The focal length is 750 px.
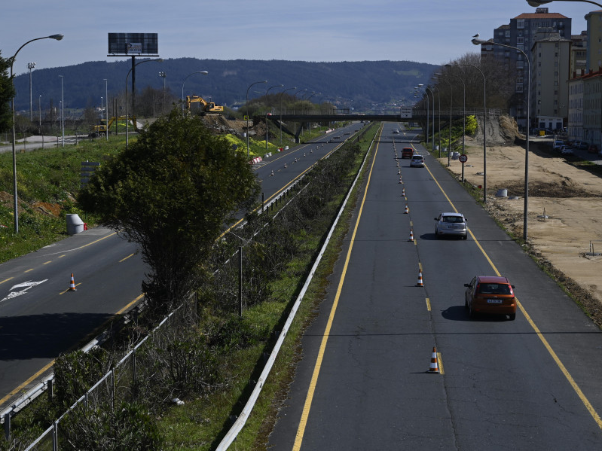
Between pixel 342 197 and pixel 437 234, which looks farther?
pixel 342 197

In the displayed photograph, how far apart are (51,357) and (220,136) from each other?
27.5 feet

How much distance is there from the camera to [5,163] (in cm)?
5219

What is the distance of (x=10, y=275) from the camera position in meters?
32.1

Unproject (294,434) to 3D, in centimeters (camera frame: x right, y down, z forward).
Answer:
(-12, 404, 1452)

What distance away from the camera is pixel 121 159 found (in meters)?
22.5

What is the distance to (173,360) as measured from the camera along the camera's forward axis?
17.2m

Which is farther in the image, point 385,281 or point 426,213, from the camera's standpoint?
point 426,213

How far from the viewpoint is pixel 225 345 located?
20.0 meters

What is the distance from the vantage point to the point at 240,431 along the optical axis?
14.2 m

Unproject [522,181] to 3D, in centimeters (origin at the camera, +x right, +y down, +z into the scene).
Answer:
(2127, -427, 7235)

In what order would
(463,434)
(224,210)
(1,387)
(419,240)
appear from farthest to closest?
1. (419,240)
2. (224,210)
3. (1,387)
4. (463,434)

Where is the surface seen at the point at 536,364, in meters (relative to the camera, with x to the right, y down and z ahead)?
(6.09, 3.59, 19.52)

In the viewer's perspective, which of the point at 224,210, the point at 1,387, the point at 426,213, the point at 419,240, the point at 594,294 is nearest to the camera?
the point at 1,387

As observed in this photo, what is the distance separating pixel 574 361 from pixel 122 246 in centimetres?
2579

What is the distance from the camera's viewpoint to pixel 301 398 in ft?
54.6

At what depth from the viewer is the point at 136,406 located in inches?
503

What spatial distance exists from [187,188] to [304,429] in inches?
349

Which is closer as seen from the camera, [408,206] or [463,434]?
[463,434]

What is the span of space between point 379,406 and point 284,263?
1665cm

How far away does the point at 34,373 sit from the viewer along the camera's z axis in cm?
1942

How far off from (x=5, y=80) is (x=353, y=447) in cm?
2944

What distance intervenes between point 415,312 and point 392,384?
779 centimetres
